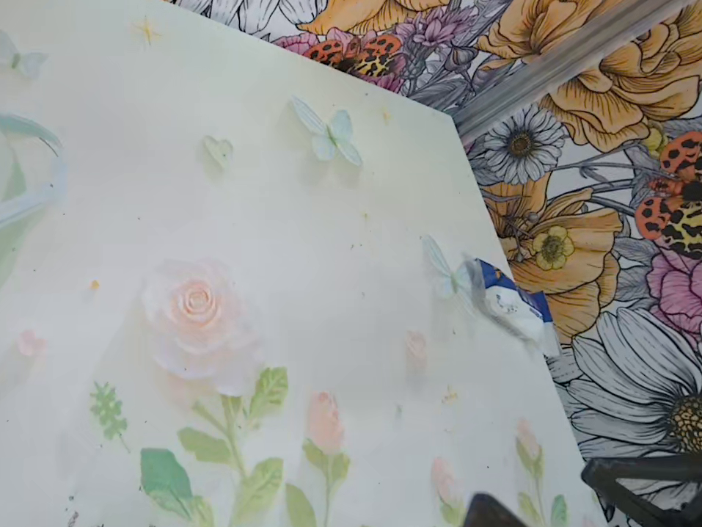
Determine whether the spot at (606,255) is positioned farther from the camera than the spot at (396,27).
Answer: yes
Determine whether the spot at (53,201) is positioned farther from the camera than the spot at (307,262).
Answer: no
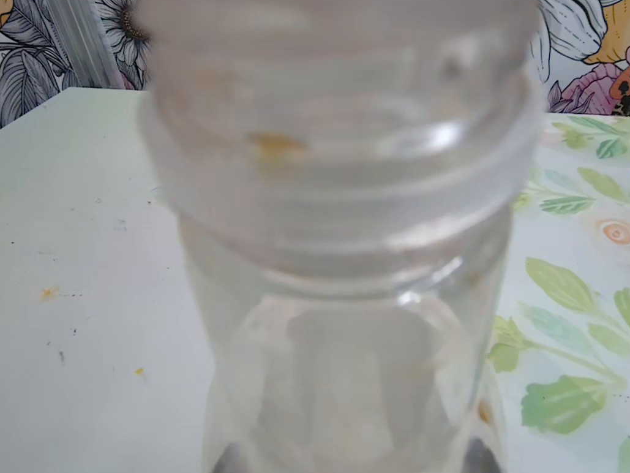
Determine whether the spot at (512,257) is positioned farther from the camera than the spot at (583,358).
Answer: yes
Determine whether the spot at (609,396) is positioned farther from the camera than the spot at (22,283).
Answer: no
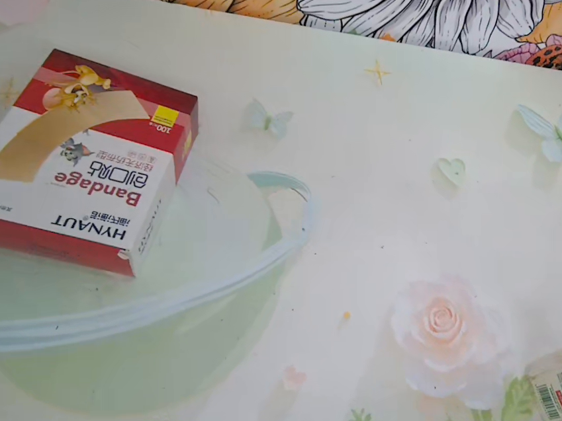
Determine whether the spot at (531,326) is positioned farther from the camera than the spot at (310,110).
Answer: no
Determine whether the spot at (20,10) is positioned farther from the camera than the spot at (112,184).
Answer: yes
